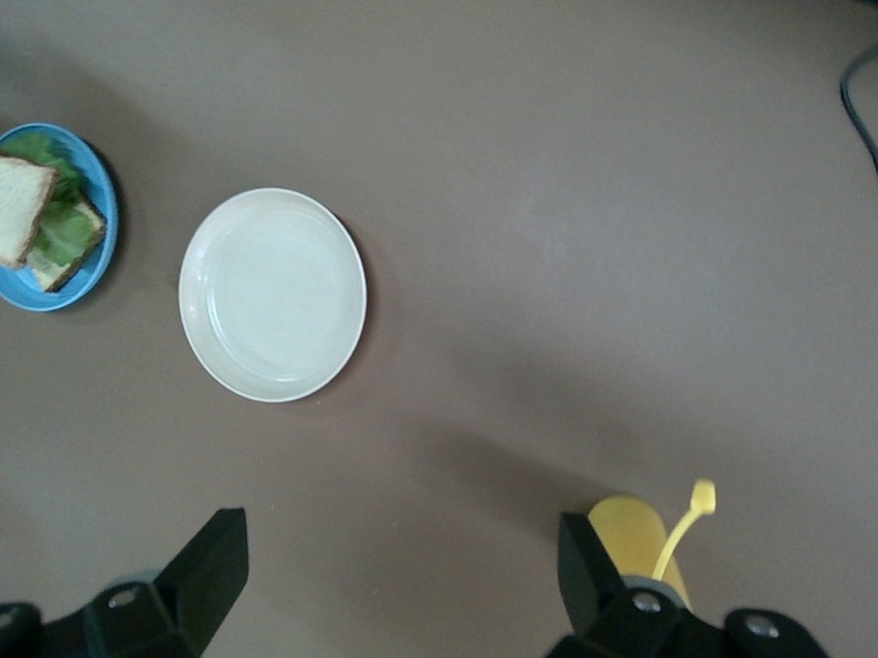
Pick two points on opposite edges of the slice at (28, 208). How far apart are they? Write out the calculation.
Real size ≈ 8.5 cm
Opposite edges: (28, 162), (28, 251)
Size in pixels = 251 − 162 = 89 px
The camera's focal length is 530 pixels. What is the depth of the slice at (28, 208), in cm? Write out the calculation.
Distance = focal length × real size / size in pixels = 530 × 8.5 / 89 = 50.6 cm
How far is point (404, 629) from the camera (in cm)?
49.7
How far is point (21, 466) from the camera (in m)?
0.617
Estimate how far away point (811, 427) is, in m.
0.399
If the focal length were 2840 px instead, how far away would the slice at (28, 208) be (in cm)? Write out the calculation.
Distance = focal length × real size / size in pixels = 2840 × 8.5 / 89 = 271.2 cm
